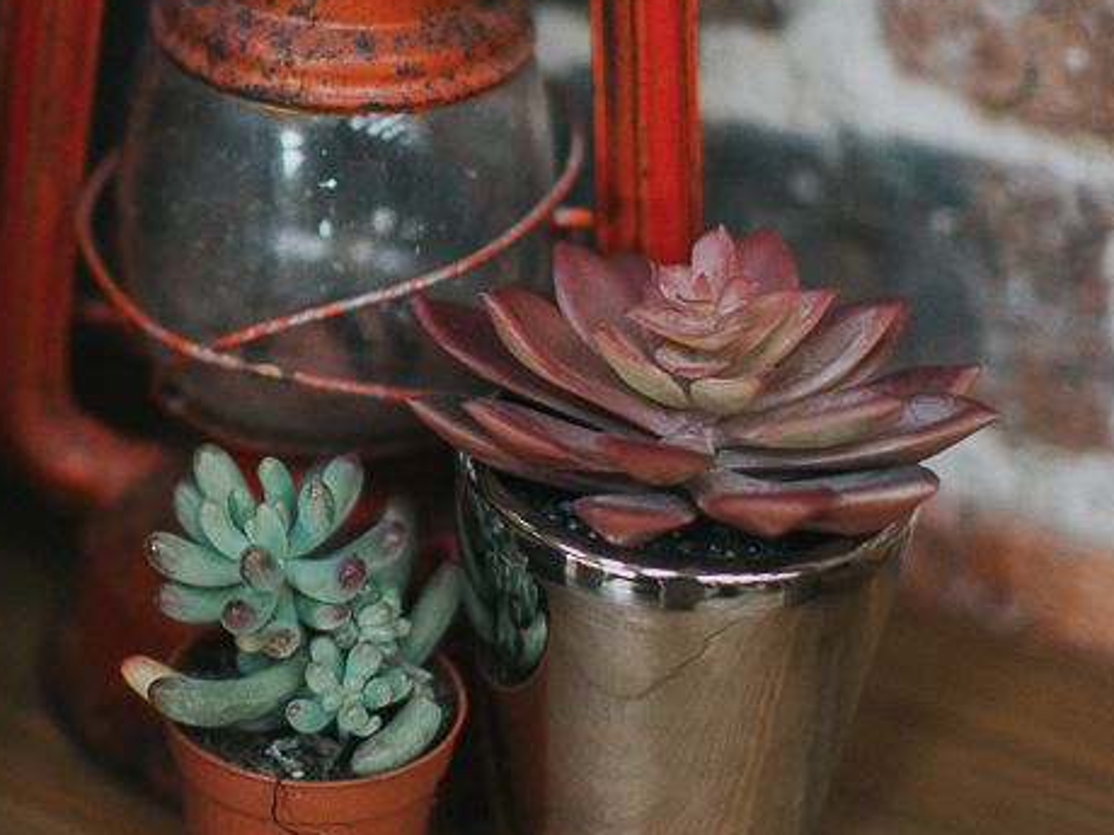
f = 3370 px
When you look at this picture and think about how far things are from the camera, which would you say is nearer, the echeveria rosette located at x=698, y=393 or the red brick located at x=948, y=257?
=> Going with the echeveria rosette.
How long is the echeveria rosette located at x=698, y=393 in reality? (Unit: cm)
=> Roughly 10.3 centimetres.
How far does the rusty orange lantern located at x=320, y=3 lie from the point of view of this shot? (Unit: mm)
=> Somewhere near 639 millimetres.
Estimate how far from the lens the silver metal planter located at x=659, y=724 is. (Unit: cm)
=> Roughly 62.0 centimetres.
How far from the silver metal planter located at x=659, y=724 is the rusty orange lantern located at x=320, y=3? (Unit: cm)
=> Estimated: 14.9 centimetres.
